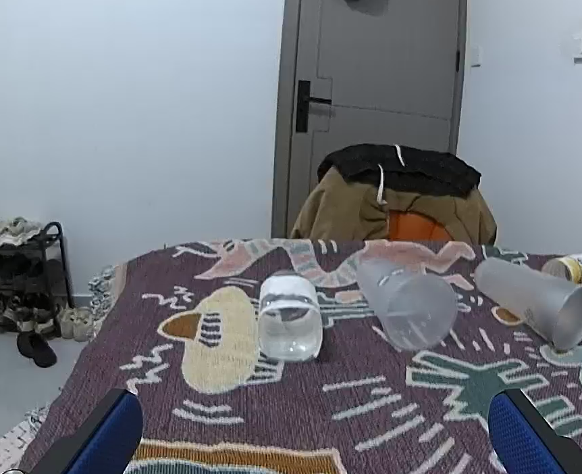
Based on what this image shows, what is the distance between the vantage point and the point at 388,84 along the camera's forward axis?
1.816 m

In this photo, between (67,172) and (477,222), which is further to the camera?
(67,172)

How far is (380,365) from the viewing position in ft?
1.306

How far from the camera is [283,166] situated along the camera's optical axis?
186.1 cm

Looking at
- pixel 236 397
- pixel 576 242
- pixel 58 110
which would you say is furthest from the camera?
pixel 58 110

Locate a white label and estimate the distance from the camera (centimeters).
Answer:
(289, 287), 42.1 centimeters

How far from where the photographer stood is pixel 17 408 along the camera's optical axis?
1.212m

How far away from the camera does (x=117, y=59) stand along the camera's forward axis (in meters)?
1.634

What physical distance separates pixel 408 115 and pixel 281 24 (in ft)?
2.397

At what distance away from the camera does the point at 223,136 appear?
180.2cm

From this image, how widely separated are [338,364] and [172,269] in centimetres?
31.9

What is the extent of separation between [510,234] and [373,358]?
4.435ft

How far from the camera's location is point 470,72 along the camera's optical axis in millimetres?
1753

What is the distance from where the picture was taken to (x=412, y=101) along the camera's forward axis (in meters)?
1.850

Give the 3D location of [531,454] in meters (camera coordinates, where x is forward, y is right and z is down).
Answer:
(0.076, 0.056, 0.050)

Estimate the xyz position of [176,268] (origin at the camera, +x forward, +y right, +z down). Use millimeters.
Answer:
(614, -174, 45)

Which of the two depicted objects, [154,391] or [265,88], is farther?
[265,88]

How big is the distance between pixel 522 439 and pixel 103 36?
2009 millimetres
